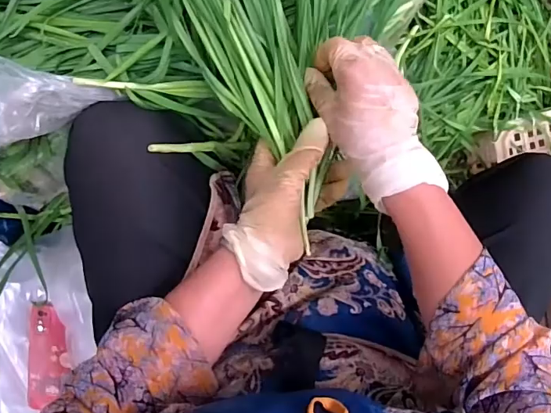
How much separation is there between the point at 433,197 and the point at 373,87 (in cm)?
9.3

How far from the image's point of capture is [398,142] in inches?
13.62

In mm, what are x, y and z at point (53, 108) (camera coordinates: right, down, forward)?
(-189, -78, 373)

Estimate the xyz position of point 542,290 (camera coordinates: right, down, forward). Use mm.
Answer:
(264, 92, 425)

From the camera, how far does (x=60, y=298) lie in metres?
0.54

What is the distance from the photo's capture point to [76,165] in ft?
1.36

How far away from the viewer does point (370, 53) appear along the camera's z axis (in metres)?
0.35

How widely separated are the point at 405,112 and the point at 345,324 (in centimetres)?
20.6

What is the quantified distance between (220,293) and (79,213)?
16.1 cm

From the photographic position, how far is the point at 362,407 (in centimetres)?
29.5

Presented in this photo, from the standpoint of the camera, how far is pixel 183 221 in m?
0.41

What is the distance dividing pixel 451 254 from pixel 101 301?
31.0cm

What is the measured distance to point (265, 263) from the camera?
371 millimetres

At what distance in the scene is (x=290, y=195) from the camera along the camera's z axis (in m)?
0.37

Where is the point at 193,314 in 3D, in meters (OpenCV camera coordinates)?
(-0.062, 0.084, 0.360)

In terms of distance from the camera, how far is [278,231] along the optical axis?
14.74 inches
